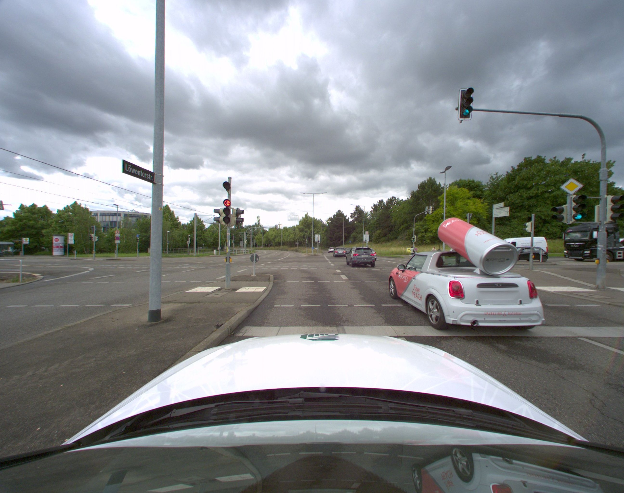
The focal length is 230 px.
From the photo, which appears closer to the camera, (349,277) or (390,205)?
(349,277)

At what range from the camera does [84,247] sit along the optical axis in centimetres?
4533

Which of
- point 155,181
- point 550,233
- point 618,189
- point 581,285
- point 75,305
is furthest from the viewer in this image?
point 618,189

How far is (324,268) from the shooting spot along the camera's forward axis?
16313 millimetres

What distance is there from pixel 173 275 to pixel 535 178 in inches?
2295

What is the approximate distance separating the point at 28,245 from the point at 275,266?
69.0m

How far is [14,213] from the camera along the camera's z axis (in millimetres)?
50470

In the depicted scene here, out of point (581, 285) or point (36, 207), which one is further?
point (36, 207)

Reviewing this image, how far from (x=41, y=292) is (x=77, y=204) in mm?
66905

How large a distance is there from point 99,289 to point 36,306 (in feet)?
8.28

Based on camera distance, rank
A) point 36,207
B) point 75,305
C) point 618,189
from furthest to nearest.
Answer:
point 36,207
point 618,189
point 75,305

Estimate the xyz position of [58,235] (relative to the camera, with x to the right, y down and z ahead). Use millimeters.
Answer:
(-49078, -1792, 44357)

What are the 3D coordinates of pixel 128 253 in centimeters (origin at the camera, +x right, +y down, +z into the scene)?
(-3833, 176, 4766)

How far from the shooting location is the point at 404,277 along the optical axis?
5.79 meters

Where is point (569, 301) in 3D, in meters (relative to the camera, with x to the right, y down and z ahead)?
(6.81, 1.48, 6.29)

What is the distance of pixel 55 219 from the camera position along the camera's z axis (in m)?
51.5

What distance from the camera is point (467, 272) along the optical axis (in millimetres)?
4181

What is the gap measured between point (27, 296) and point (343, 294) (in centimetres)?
1016

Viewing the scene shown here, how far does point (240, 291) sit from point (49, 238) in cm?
7328

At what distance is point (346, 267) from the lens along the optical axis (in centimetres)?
1696

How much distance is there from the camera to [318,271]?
14.0 m

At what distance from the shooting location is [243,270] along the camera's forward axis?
1475 centimetres

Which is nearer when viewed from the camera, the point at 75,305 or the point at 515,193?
the point at 75,305
